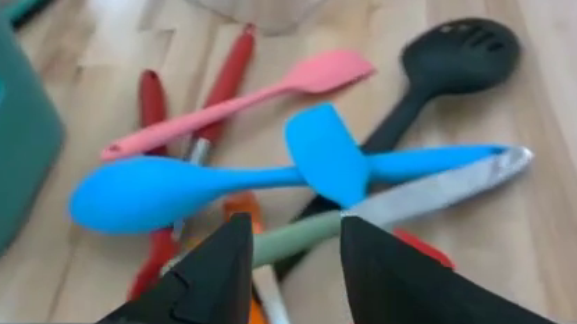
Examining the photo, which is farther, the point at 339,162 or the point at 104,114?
the point at 104,114

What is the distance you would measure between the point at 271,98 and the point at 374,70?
8.5 cm

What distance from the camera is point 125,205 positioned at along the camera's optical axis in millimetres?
260

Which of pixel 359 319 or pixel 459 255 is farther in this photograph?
pixel 459 255

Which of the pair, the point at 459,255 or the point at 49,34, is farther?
the point at 49,34

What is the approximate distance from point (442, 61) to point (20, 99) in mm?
291

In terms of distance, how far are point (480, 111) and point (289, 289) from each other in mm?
183

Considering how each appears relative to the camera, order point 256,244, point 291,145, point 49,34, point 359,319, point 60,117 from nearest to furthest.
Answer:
point 359,319
point 256,244
point 291,145
point 60,117
point 49,34

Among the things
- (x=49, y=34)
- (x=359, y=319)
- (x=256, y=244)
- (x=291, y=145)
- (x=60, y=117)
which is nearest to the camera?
(x=359, y=319)

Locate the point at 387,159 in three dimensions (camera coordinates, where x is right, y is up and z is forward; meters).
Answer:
(0.060, 0.002, 0.284)

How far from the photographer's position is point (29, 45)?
44.6cm

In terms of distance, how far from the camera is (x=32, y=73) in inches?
11.95

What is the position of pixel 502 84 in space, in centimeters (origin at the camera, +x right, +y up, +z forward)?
(15.5, 5.7, 33.7)

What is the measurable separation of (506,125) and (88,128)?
320 mm

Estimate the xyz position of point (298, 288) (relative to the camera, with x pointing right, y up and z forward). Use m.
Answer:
(0.005, -0.074, 0.267)

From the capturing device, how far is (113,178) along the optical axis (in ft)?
0.876

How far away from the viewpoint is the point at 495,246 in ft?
0.882

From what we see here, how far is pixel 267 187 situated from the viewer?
0.279 meters

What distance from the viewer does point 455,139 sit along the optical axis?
0.315m

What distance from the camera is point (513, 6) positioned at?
1.258ft

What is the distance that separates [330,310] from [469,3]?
0.945ft

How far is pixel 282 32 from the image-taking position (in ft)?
1.321

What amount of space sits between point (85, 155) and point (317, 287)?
212mm
